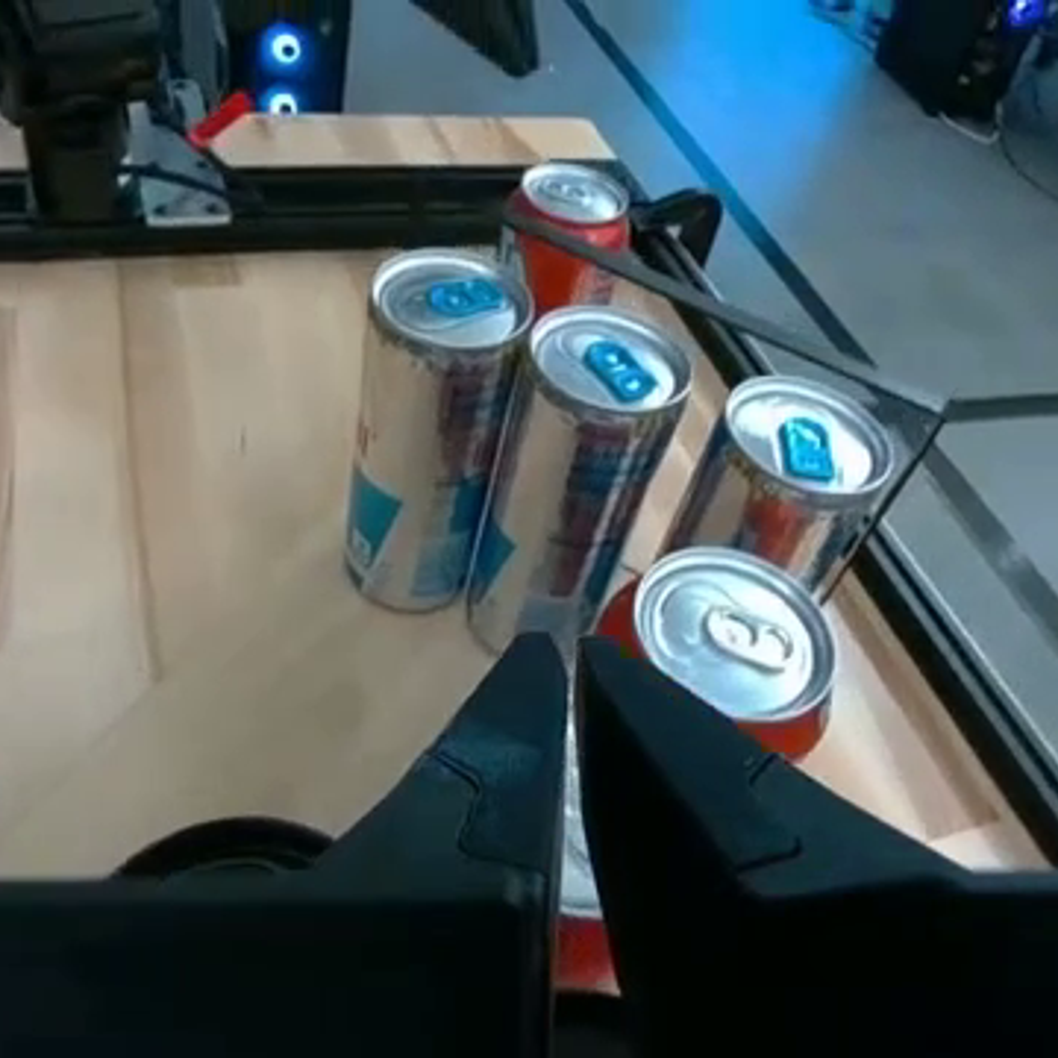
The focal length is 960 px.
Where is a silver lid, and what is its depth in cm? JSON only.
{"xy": [727, 618], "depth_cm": 25.0}
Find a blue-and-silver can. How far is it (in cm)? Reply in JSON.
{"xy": [603, 386], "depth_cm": 29.0}
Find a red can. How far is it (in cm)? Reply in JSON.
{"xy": [571, 195], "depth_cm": 47.6}
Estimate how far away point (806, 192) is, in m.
2.75
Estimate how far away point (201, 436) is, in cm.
49.2
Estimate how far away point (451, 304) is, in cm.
30.3
